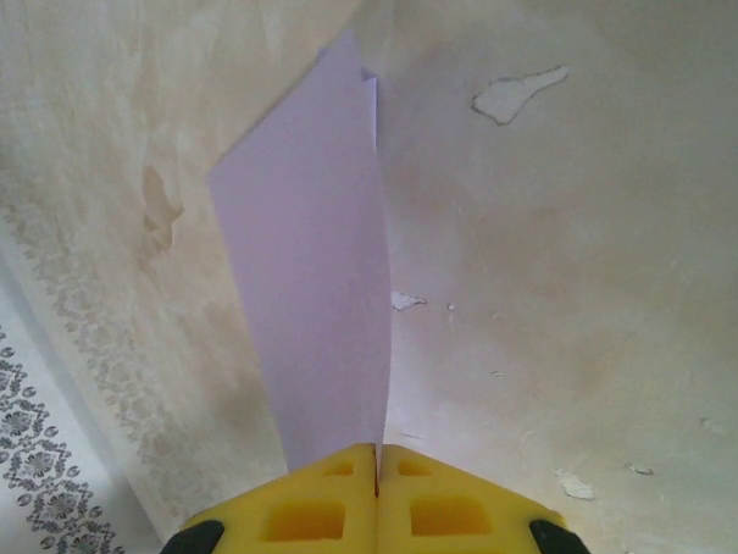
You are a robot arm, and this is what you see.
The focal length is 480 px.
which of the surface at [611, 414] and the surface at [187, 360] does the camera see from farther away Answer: It's the surface at [187, 360].
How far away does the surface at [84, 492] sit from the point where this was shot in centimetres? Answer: The camera is 60.6 cm from the surface at [84, 492].
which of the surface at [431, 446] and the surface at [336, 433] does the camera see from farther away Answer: The surface at [336, 433] lies farther out.
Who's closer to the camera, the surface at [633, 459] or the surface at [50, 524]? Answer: The surface at [633, 459] sits closer.
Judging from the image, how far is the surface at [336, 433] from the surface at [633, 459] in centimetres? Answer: The distance is about 9.3 cm.
